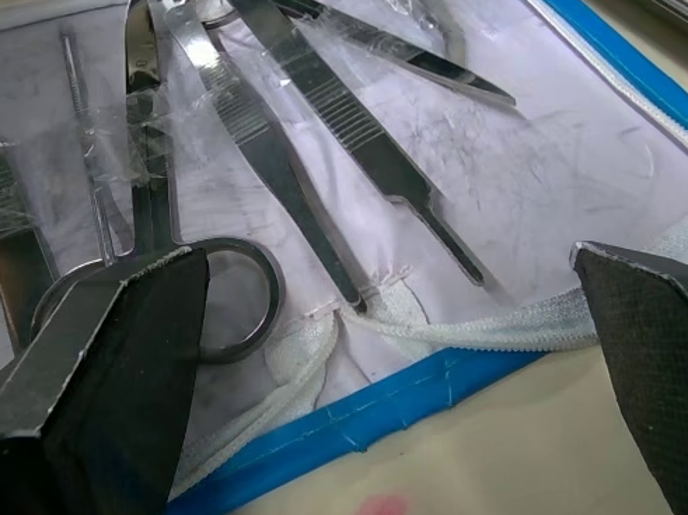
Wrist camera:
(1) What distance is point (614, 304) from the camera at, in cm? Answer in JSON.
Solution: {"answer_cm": 8.8}
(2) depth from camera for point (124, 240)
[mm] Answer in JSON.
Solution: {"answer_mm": 112}
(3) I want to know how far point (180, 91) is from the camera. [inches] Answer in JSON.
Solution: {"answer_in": 5.4}
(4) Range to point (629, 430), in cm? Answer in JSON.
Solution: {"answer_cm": 8.6}
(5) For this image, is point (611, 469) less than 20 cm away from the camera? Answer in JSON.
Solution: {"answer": true}
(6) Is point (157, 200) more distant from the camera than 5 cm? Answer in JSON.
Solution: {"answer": true}
